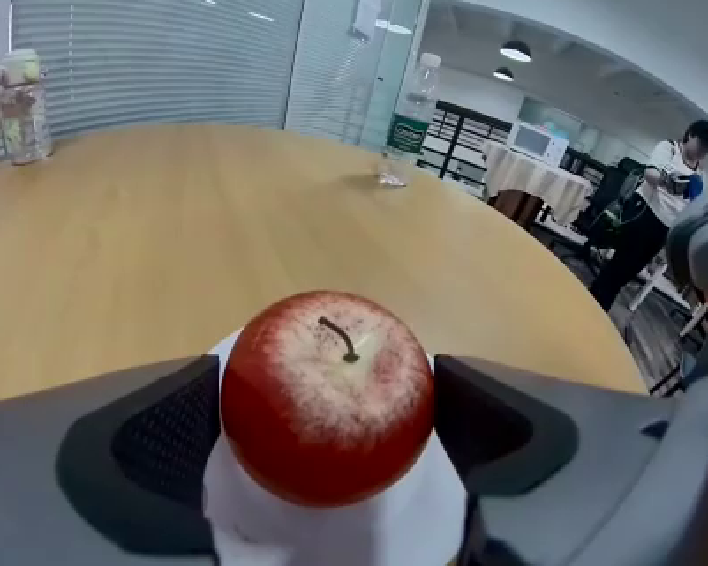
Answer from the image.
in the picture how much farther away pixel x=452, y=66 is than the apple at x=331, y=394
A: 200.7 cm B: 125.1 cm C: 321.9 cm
C
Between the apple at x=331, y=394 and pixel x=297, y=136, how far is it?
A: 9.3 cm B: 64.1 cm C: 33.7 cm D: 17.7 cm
B
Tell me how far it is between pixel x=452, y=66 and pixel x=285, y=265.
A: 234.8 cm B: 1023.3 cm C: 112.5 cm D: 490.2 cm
D
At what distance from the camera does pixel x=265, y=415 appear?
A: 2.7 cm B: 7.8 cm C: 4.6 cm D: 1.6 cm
B
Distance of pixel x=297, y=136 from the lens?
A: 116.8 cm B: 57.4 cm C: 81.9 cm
B
